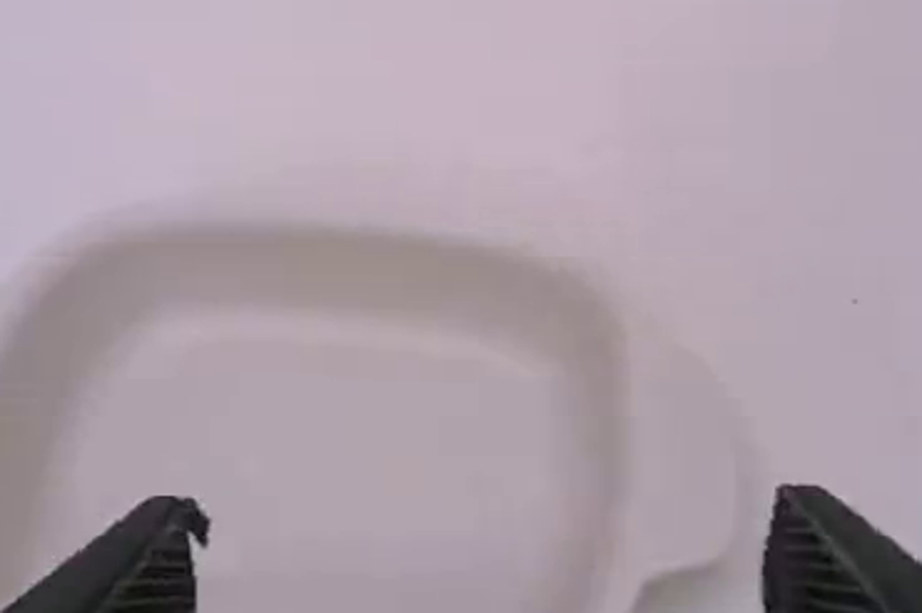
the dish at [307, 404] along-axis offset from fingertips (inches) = 7.0
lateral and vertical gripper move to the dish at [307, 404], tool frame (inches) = 2.2 left and 4.9 down
